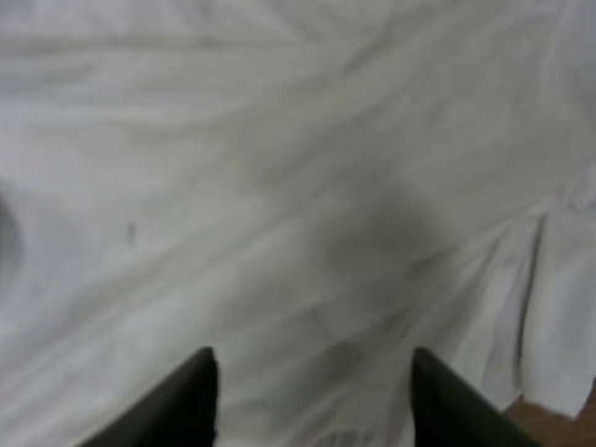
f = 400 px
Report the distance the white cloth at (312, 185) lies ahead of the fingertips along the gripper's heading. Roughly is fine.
Roughly 14 cm ahead of the tips.

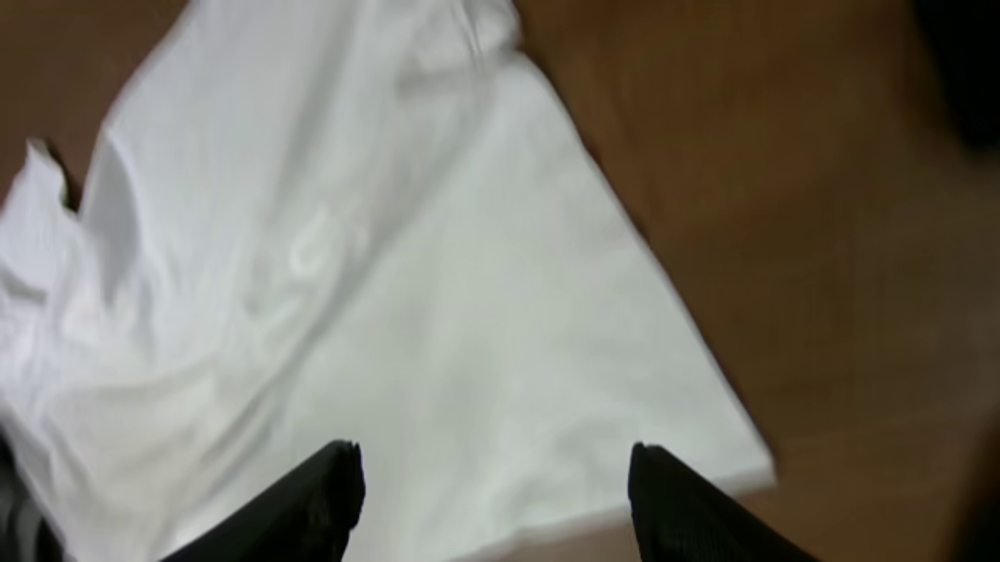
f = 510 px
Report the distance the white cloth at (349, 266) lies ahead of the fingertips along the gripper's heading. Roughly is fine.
Roughly 22 cm ahead of the tips.

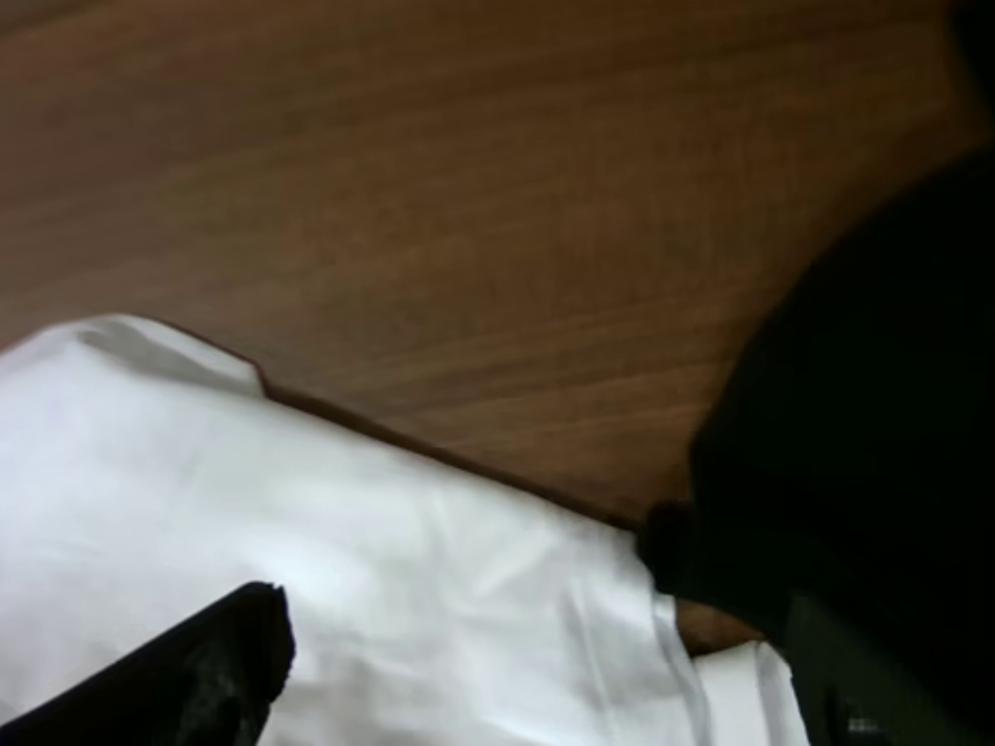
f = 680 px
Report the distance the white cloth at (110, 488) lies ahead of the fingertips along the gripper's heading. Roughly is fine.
Roughly 16 cm ahead of the tips.

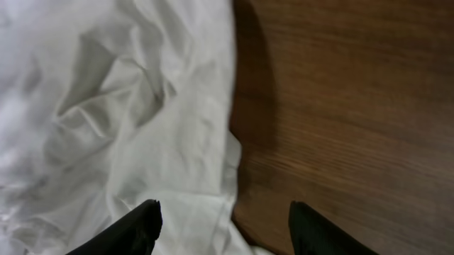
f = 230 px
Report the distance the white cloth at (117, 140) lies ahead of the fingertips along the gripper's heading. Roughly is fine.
Roughly 14 cm ahead of the tips.

